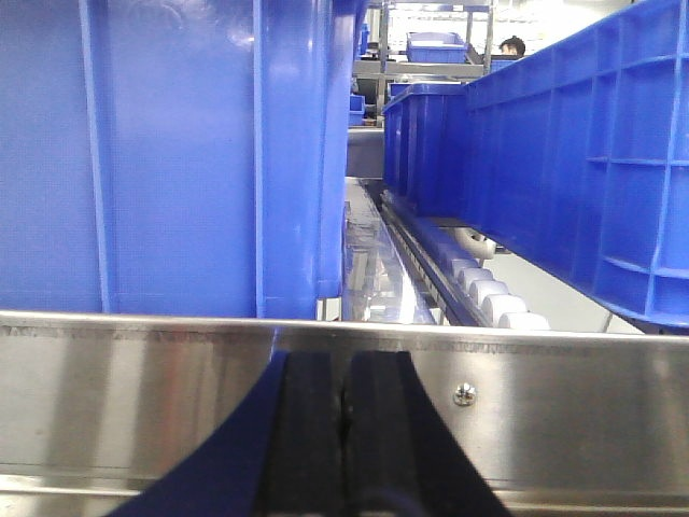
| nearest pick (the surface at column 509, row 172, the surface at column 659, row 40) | the surface at column 659, row 40 |
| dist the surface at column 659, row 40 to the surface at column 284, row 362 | 27.1 centimetres |
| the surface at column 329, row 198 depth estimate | 25.0 centimetres |
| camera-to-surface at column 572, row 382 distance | 22.5 centimetres |
